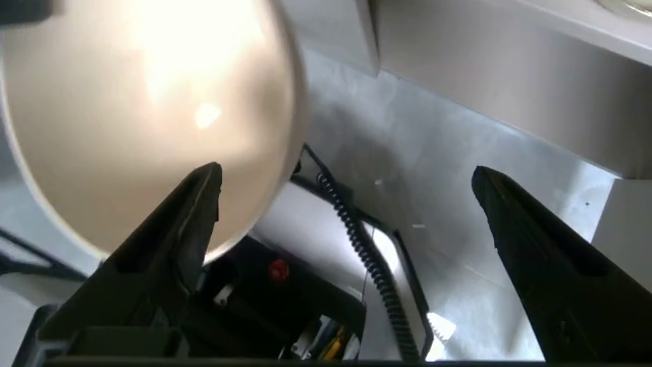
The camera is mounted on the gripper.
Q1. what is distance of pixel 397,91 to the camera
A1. 25.3 inches

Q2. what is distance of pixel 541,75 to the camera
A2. 18.9 inches

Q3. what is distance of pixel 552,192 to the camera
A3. 23.2 inches

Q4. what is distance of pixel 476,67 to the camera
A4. 19.6 inches

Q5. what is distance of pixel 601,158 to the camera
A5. 18.5 inches

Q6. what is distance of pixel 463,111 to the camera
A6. 24.5 inches

